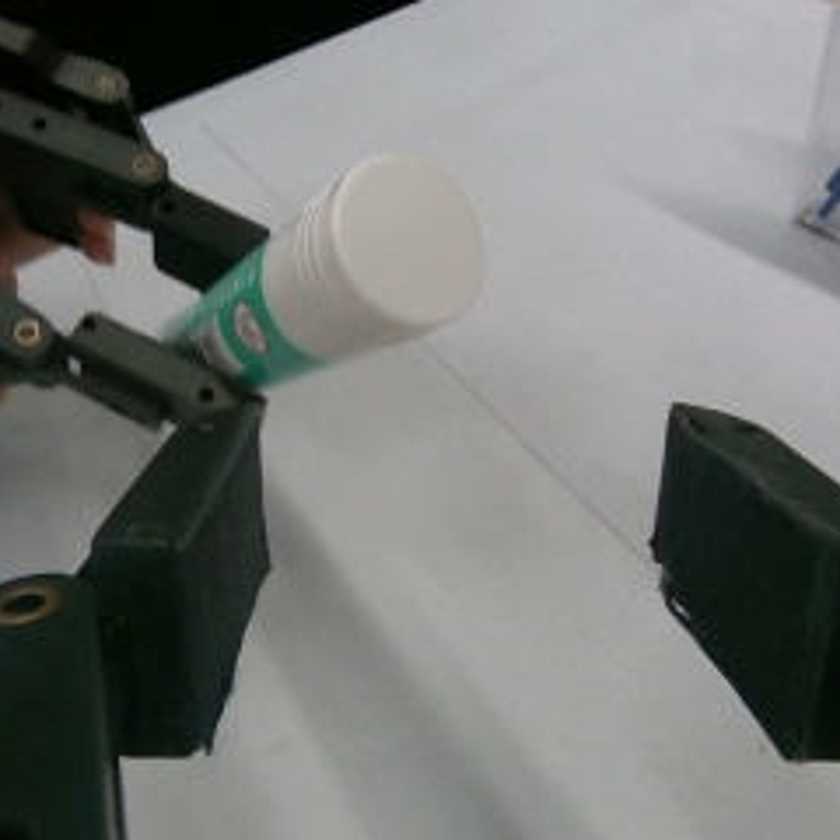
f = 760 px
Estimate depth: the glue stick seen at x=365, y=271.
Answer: 11.0 cm
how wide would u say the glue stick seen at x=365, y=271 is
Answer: 2.5 cm
